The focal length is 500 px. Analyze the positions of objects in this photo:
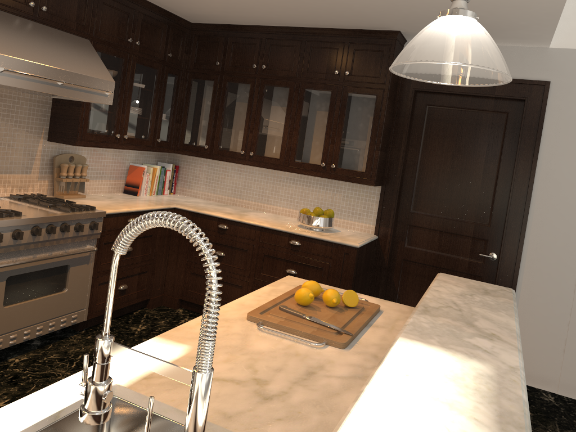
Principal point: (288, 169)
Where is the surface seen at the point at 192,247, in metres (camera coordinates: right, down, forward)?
(-0.83, 0.69, 4.33)

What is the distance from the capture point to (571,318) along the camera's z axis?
371 cm

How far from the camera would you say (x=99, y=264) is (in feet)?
12.0

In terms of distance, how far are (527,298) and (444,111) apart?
161 centimetres

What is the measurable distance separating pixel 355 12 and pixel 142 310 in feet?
9.77

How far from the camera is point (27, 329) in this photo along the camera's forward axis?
314 cm

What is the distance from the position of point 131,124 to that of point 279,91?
1.30 metres

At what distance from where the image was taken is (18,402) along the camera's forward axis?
1.11 meters

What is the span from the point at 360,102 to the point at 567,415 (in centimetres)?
269

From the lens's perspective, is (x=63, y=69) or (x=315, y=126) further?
(x=315, y=126)

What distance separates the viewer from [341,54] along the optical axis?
4142 mm

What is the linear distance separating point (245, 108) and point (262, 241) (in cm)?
123

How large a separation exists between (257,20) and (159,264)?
2.28 m

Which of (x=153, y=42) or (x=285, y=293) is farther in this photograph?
(x=153, y=42)

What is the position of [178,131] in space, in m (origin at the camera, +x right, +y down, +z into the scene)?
(-1.05, -0.36, 4.77)

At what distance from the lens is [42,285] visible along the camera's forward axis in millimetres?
3218

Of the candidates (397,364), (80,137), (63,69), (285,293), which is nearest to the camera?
(397,364)

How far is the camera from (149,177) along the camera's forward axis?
468 cm

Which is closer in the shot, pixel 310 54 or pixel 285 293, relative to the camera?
pixel 285 293

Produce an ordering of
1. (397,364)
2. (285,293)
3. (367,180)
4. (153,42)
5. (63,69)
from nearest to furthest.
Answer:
(397,364), (285,293), (63,69), (367,180), (153,42)

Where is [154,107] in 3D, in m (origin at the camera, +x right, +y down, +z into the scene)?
(-1.19, -0.55, 4.43)

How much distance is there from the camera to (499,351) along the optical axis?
4.38ft

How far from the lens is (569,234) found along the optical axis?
12.2 feet
